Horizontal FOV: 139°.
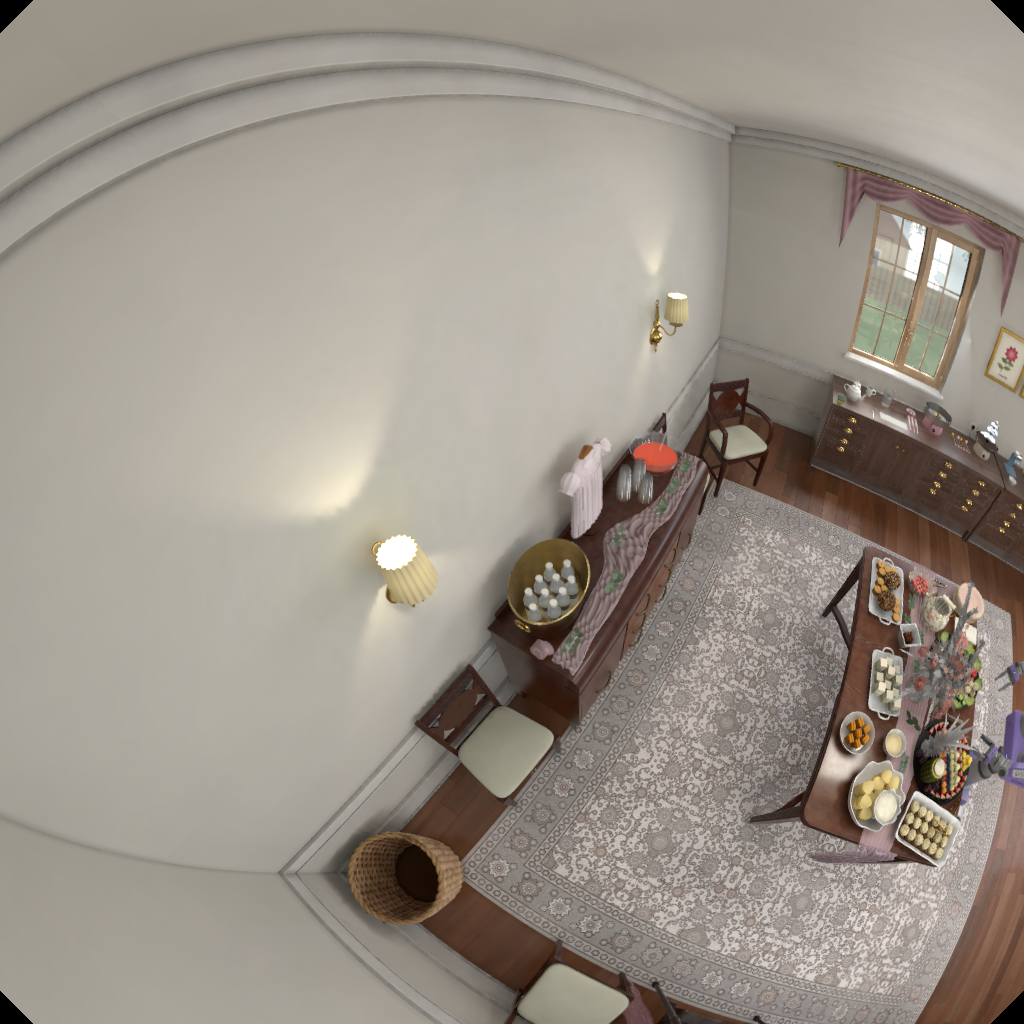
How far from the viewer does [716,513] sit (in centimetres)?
325.8

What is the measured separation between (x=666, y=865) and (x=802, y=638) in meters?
1.756

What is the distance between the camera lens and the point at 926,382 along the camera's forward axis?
2514 millimetres

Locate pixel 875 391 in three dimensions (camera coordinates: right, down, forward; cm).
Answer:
(339.3, -112.5, 279.9)

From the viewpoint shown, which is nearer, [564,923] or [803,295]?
[564,923]

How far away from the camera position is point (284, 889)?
3.646 feet

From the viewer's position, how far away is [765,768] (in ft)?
6.176

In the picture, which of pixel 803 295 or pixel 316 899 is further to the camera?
pixel 803 295

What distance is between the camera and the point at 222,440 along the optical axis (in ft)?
2.232

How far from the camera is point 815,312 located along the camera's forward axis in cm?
292.4

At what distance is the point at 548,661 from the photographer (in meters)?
1.663

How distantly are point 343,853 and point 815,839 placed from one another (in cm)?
267.8

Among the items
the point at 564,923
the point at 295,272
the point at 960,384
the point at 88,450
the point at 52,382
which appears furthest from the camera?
the point at 960,384

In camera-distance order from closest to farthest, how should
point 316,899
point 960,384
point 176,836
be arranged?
point 176,836 → point 316,899 → point 960,384

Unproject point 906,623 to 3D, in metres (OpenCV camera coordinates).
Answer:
(2.185, 0.618, 1.555)

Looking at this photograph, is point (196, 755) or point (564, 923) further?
point (564, 923)

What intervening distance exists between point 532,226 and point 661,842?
9.531 ft

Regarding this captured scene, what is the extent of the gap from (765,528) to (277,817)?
145.79 inches

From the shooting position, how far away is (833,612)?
230.7 centimetres

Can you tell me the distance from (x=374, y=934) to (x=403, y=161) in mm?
2882

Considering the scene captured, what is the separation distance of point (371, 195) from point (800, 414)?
4525mm

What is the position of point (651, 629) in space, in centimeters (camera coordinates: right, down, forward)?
(94.4, 79.5, 268.0)

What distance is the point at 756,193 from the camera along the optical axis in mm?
2524
